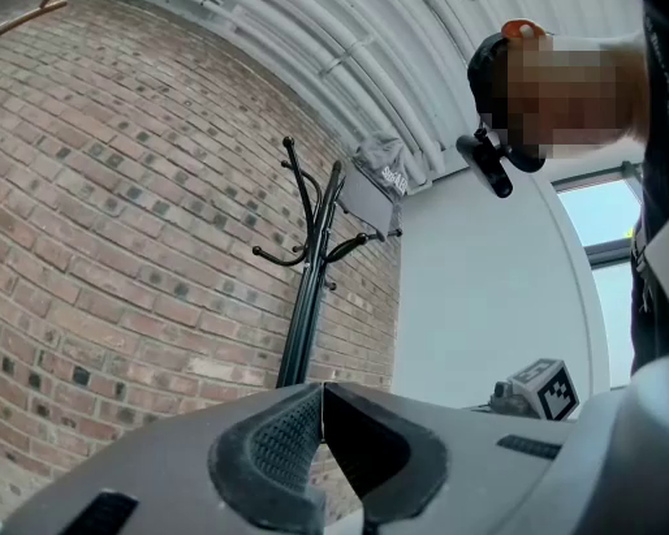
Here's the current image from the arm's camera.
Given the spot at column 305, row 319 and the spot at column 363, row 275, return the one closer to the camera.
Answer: spot at column 305, row 319
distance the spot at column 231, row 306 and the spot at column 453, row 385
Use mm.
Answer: 1140
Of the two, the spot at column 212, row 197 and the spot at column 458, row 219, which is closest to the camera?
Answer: spot at column 212, row 197
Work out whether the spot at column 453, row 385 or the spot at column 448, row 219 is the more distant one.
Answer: spot at column 448, row 219
